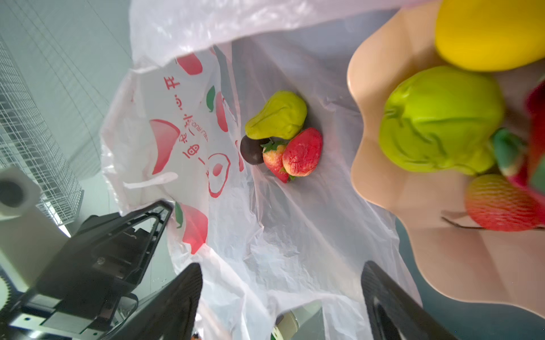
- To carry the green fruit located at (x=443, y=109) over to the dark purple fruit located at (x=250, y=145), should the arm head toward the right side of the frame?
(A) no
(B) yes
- A
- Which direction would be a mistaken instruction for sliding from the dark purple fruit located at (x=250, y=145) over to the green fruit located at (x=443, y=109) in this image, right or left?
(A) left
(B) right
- A
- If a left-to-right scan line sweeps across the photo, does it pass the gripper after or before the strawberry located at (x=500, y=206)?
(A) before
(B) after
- A
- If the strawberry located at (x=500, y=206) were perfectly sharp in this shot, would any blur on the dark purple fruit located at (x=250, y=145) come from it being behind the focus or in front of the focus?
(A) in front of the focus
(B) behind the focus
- B
